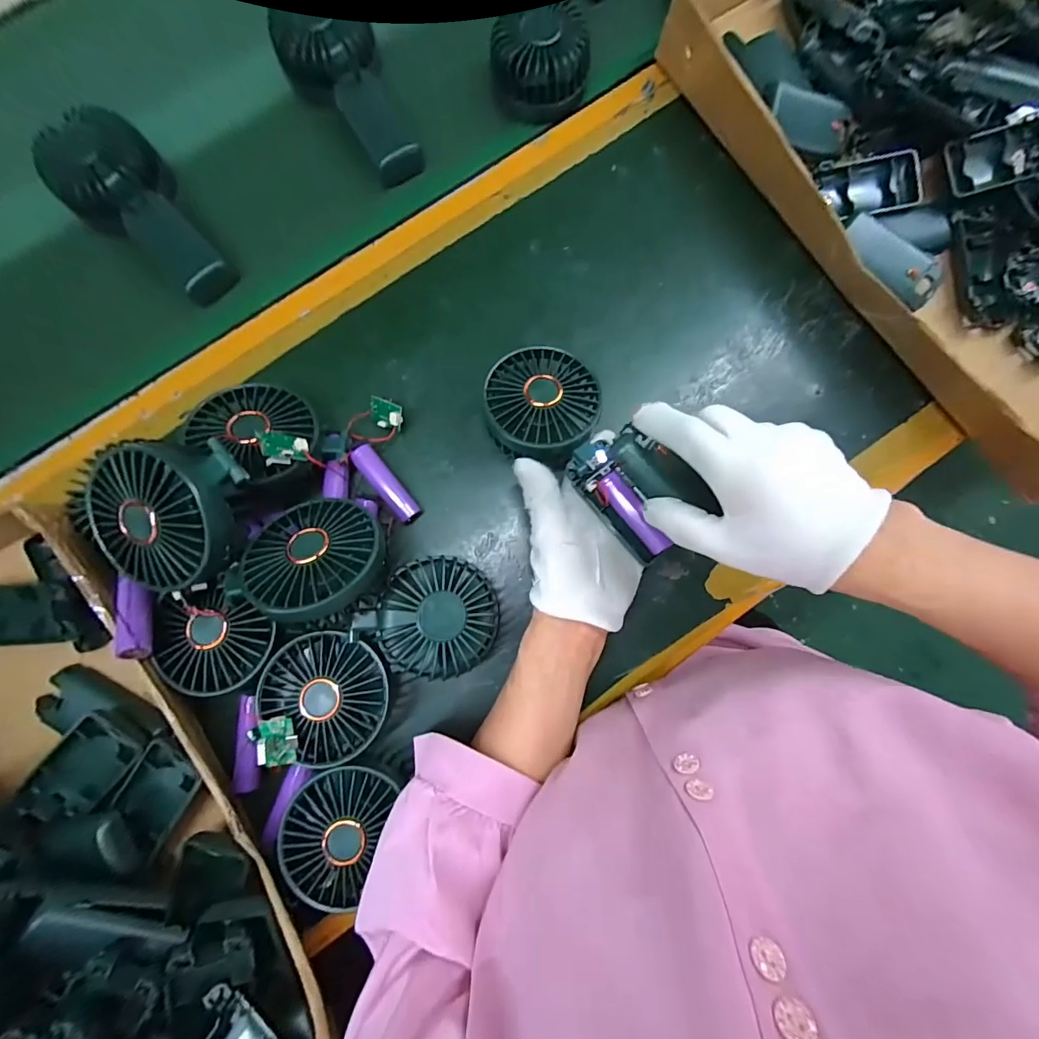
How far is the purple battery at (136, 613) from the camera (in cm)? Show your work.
Edges: (135, 581), (132, 659)
Real span ≈ 5.1 cm
Apparent span = sqrt((135 - 132)^2 + (659 - 581)^2) = 78 px
Focal length ≈ 460 px
Depth = focal length * real span / apparent span = 460 * 5.1 / 78 = 30.1 cm
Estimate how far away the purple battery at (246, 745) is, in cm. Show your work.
Edges: (246, 695), (245, 794)
Real span ≈ 7.2 cm
Apparent span = sqrt((246 - 245)^2 + (794 - 695)^2) = 99 px
Depth = focal length * real span / apparent span = 460 * 7.2 / 99 = 33.5 cm
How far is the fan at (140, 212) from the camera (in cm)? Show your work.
Edges: (57, 121), (228, 293)
Real span ≈ 20.6 cm
Apparent span = sqrt((228 - 57)^2 + (293 - 121)^2) = 243 px
Depth = focal length * real span / apparent span = 460 * 20.6 / 243 = 39.0 cm
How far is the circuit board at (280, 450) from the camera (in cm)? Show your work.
Edges: (259, 448), (309, 448)
Real span ≈ 3.3 cm
Apparent span = 309 - 259 = 50 px
Depth = focal length * real span / apparent span = 460 * 3.3 / 50 = 30.4 cm
